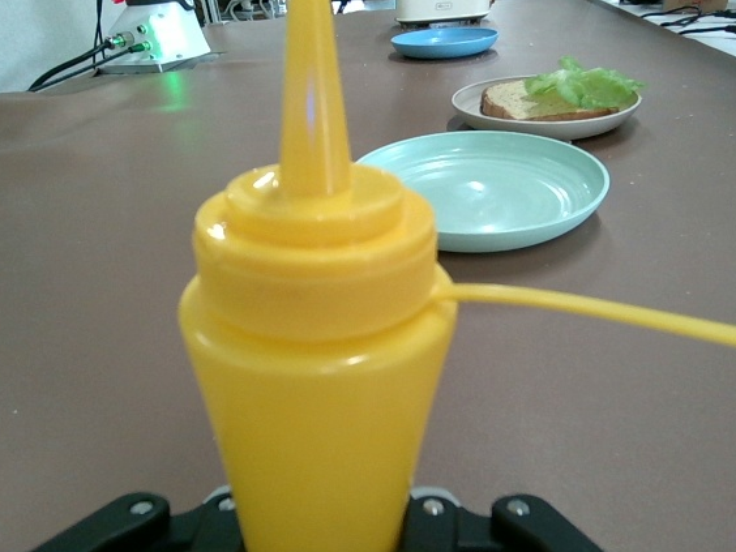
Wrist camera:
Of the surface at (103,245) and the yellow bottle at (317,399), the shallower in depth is the yellow bottle at (317,399).
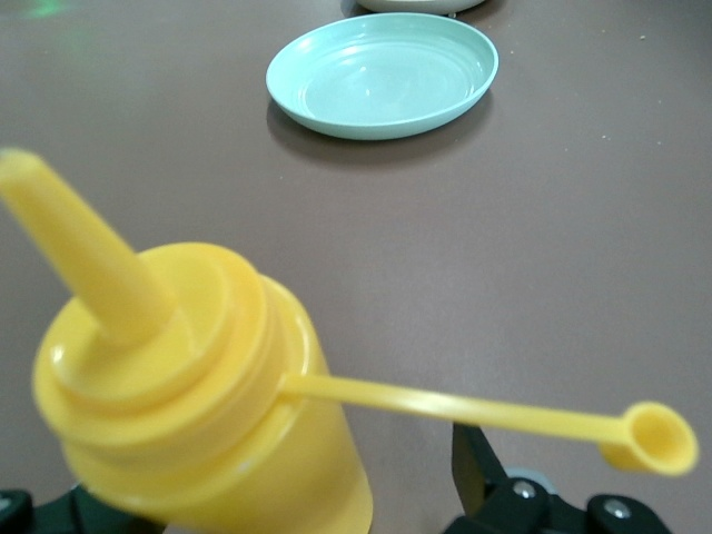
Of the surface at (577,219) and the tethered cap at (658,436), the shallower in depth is the tethered cap at (658,436).
